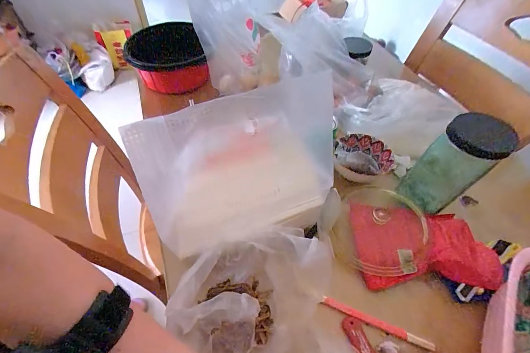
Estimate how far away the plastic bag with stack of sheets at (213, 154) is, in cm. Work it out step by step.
Opposite edges: (126, 154), (333, 96)
Real span ≈ 28.4 cm
Span in pixels = √((333 − 126)² + (154 − 96)²) = 215 px
Focal length ≈ 270 px
Distance from the camera = focal length × real span / span in pixels = 270 × 28.4 / 215 = 35.7 cm
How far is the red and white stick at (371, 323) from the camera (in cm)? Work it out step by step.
Opposite edges: (322, 300), (436, 349)
Real span ≈ 18.0 cm
Span in pixels = √((436 − 322)² + (349 − 300)²) = 124 px
Distance from the camera = focal length × real span / span in pixels = 270 × 18.0 / 124 = 39.2 cm
